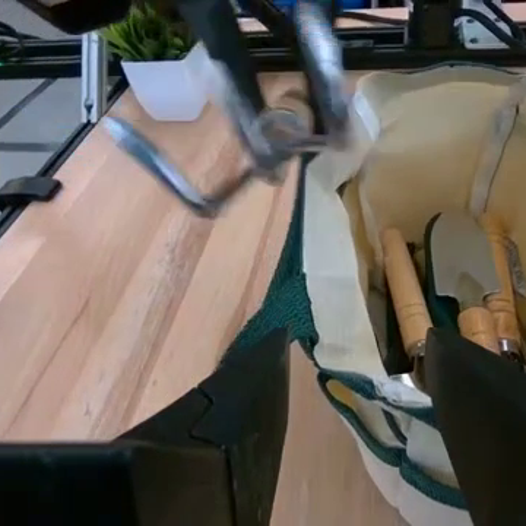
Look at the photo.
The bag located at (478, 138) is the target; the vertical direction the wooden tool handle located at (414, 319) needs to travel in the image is up.
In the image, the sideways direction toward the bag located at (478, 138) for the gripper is right.
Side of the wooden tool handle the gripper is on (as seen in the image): left
